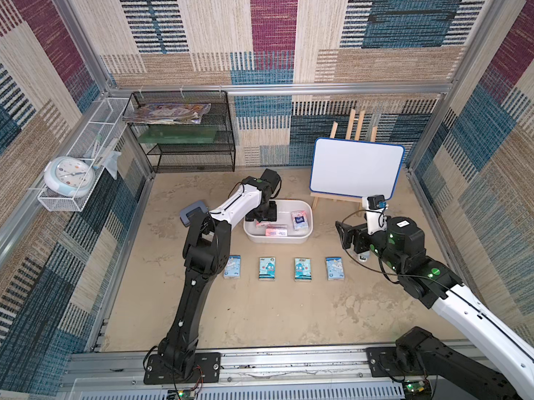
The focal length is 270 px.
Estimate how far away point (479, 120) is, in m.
0.86
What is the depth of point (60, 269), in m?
0.74
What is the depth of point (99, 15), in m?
0.78
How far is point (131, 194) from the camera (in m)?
1.12
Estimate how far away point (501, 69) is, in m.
0.78
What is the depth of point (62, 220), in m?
0.75
